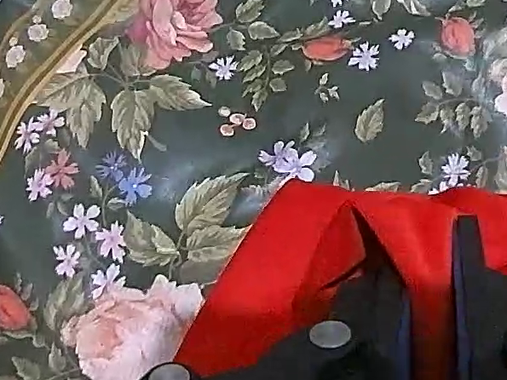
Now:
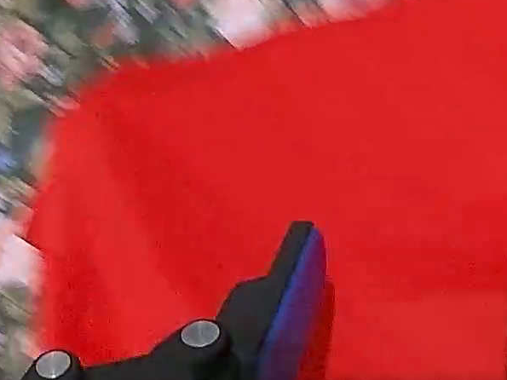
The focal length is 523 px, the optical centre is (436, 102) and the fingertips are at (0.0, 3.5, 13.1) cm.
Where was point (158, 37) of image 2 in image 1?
[404, 77]
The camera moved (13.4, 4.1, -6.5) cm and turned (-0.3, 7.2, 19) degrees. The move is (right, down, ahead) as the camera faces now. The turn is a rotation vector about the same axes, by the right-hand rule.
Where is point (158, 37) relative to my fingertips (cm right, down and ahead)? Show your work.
Match in image 1: (404, 77)
Lens distortion: too large to triangulate
Depth by eye ≈ 29.8 cm
Right of the camera ≈ -17.7 cm
Down from the camera ≈ -4.1 cm
From the fingertips = (right, down, depth) - fingertips = (-17.7, -4.1, 29.8) - (0.0, 3.5, 13.1) = (-17.7, -7.6, 16.7) cm
Between the fingers? no
